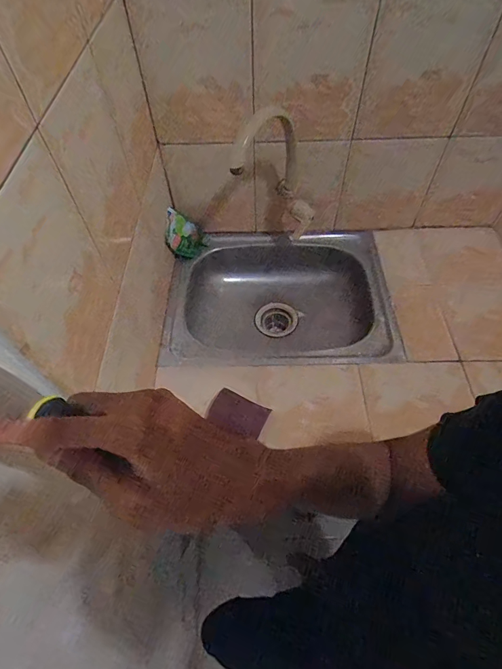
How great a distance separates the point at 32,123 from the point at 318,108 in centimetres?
56.5

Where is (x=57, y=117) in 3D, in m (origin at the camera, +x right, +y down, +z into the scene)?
(-0.201, -0.226, 0.396)

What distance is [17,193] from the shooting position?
340 millimetres

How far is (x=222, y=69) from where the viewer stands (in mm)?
659

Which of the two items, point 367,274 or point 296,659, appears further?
point 367,274

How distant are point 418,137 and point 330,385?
52.4cm

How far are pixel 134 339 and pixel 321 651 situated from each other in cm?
58.2

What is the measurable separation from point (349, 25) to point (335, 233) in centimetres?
42.7

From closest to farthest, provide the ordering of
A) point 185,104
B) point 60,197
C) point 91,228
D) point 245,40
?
1. point 60,197
2. point 91,228
3. point 245,40
4. point 185,104

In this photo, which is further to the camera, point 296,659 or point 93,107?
point 296,659

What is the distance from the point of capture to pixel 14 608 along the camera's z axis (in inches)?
13.41

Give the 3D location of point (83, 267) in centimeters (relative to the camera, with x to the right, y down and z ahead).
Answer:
(-20.4, -8.1, 46.3)

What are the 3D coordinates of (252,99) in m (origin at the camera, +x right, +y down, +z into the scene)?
(0.003, -0.426, 0.692)

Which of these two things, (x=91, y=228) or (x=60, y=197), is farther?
(x=91, y=228)

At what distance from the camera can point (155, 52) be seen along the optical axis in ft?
2.104

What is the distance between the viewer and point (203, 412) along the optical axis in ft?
2.392

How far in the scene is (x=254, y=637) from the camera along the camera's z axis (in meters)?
0.689

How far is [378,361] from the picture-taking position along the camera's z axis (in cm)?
75.3

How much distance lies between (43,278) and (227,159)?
567 millimetres

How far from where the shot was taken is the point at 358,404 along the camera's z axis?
704mm

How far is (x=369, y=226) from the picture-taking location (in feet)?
3.142

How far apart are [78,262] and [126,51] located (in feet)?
1.384

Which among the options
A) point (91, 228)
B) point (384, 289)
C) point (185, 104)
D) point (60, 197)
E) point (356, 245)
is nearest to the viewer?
point (60, 197)
